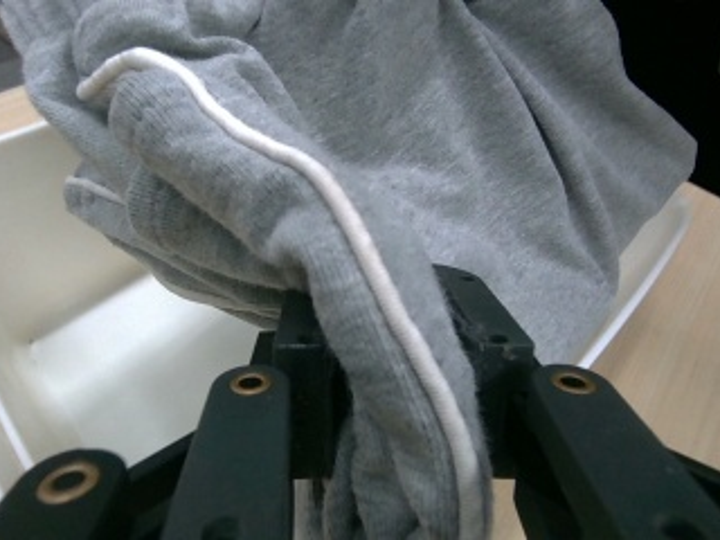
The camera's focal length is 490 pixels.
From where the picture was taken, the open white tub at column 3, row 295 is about 8.2in away.
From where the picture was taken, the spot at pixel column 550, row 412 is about 2.5in away.
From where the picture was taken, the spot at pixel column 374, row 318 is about 2.8in away.
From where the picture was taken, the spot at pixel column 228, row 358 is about 9.5in away.
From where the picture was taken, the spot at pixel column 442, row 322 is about 3.1in away.
